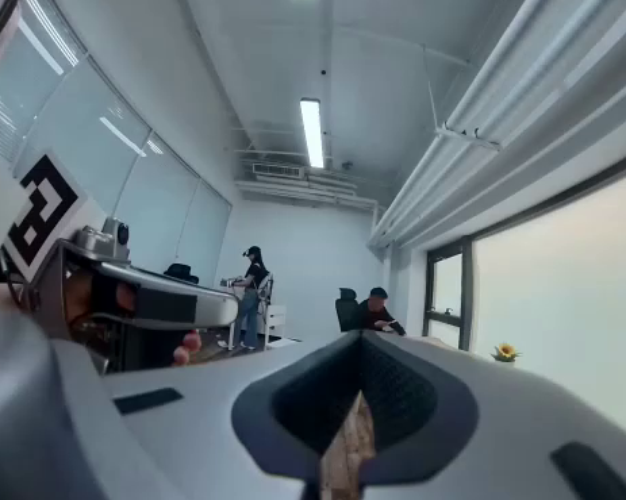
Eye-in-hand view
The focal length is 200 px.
distance camera point 386,252
(in cm)

348 cm

Under 600 cm from the camera, point 292,238?

yes

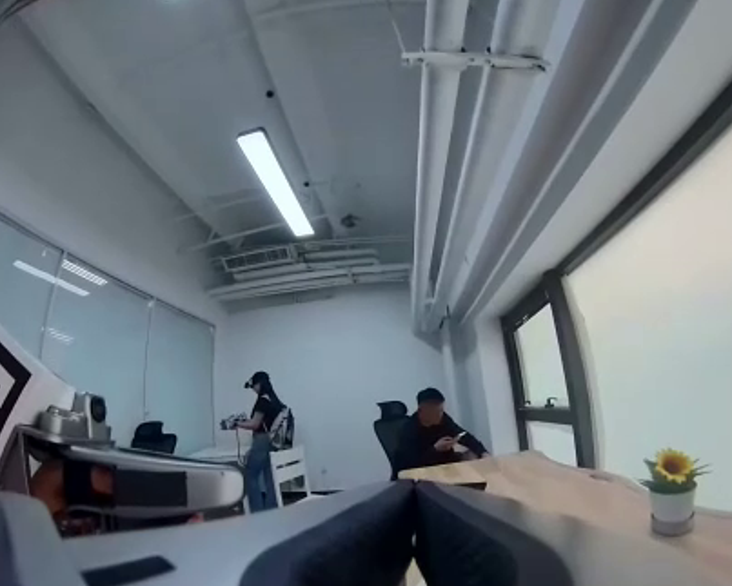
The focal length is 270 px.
distance camera point 633,425
(in cm)

80 cm

Under 700 cm from the camera, point 175,209?

yes

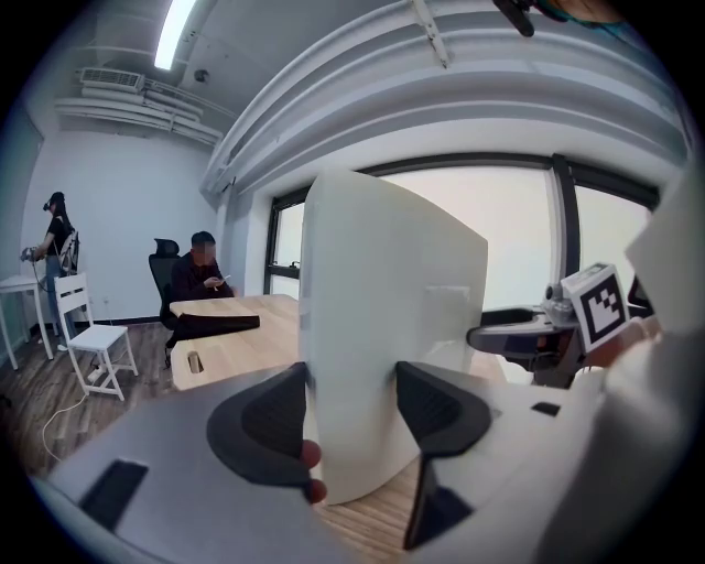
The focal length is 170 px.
distance camera point 360,231
(in cm)

8 cm

Under 20 cm from the camera, point 379,381?

yes

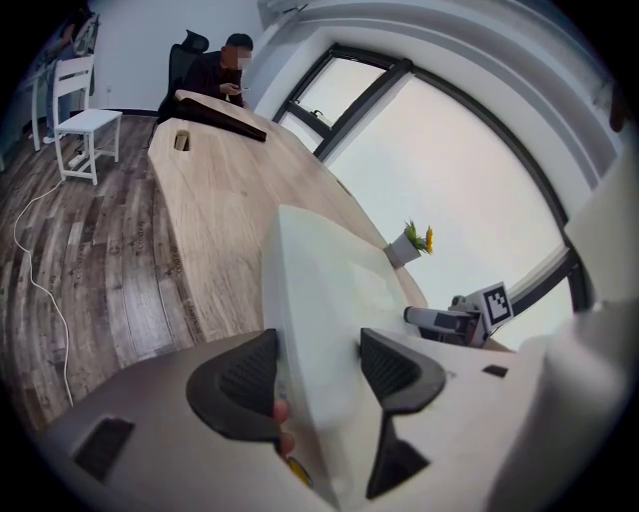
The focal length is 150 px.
distance camera point 430,279
(in cm)

87 cm

Under 20 cm from the camera, point 195,261?

yes

